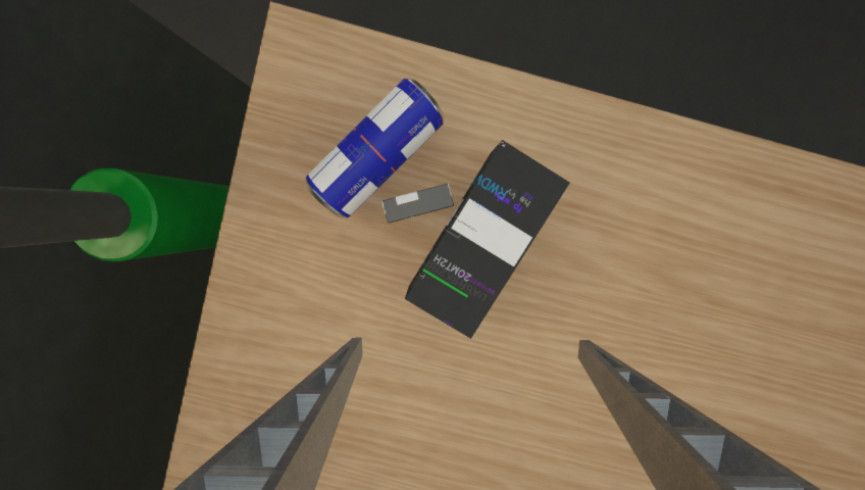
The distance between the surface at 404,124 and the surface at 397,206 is 7.5 centimeters.
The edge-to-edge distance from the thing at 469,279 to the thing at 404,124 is 5.2 centimeters.
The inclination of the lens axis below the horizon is 86°.
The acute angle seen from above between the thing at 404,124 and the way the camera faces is 47°.
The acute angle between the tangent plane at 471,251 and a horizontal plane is 0°.
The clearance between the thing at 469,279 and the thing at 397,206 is 0.4 centimeters.
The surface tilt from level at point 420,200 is 0°.
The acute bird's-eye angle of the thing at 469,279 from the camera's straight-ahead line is 33°.
